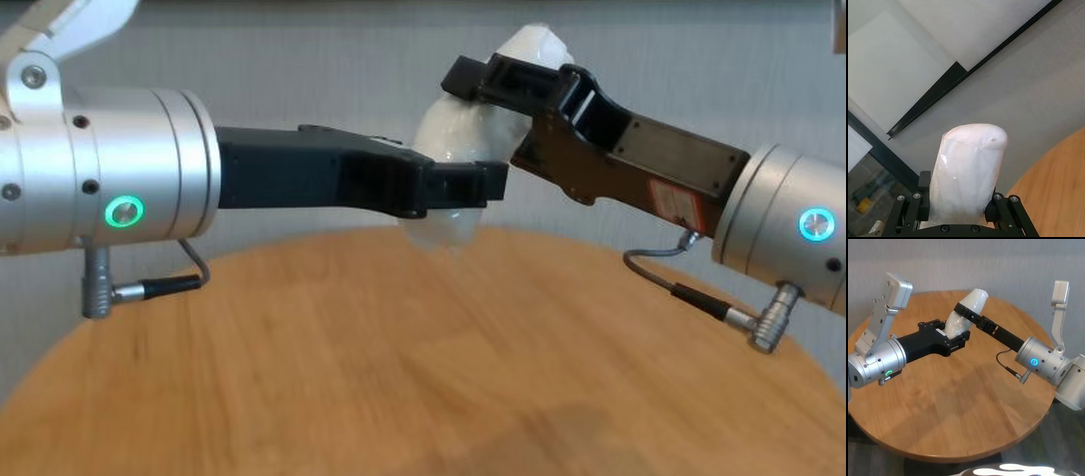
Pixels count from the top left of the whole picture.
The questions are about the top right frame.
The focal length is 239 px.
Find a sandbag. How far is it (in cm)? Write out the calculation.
Location: (966, 164)
Edge pixels: (934, 166), (996, 183)
Size in the image = sqrt((996 - 934)^2 + (183 - 166)^2) = 64 px
True size ≈ 3.7 cm
Distance = focal length * true size / size in the image = 239 * 3.7 / 64 = 13.8 cm
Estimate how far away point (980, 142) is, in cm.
12.7
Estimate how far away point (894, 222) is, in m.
0.117
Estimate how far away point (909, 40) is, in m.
0.789
